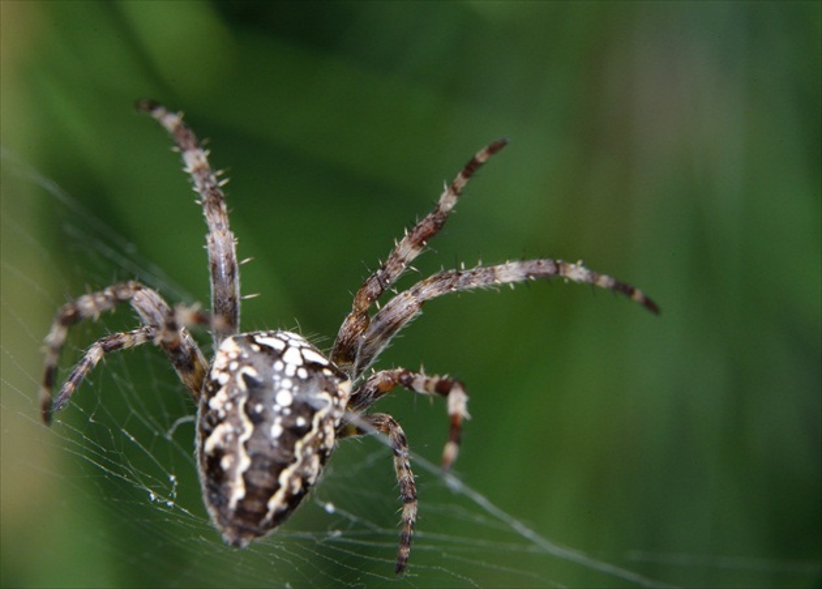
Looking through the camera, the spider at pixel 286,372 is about 0.08 metres away.
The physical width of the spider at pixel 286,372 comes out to 0.03 metres.
